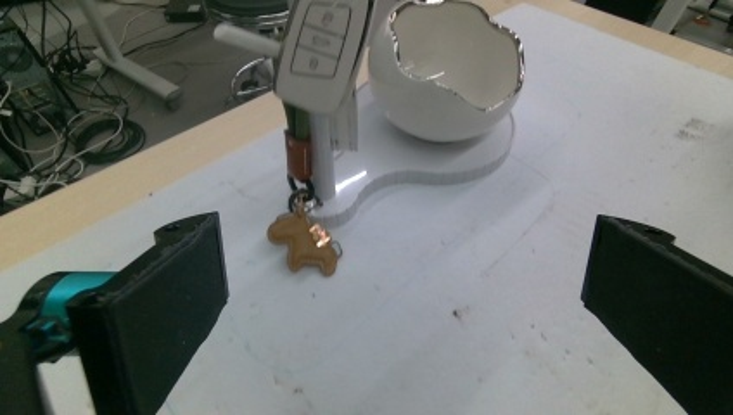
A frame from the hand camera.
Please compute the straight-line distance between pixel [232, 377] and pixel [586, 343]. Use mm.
Around 229 millimetres.
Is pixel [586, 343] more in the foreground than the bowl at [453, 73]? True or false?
True.
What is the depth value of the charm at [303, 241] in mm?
Around 276 millimetres.
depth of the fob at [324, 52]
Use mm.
Around 185 millimetres.
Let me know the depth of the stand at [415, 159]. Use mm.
Around 333 millimetres.
